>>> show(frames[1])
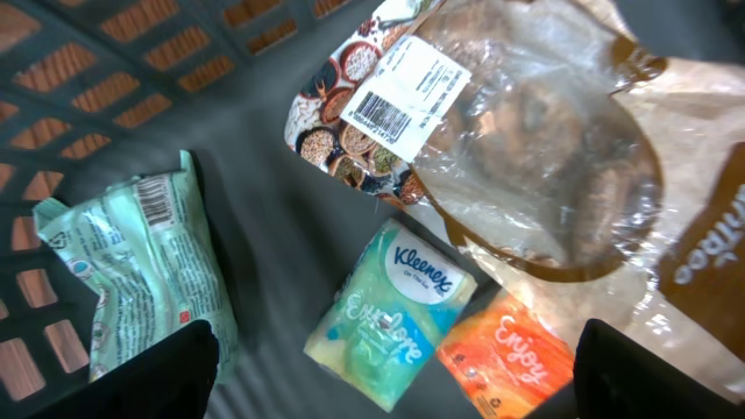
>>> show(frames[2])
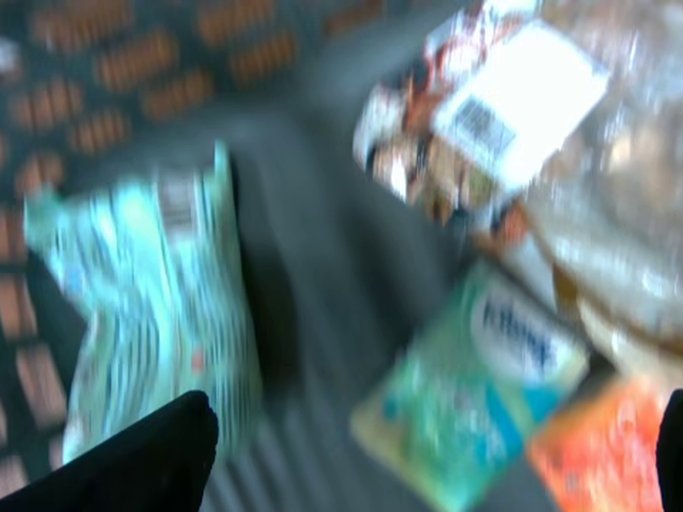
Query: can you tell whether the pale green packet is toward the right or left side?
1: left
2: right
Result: 2: right
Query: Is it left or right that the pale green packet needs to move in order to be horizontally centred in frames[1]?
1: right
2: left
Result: 1: right
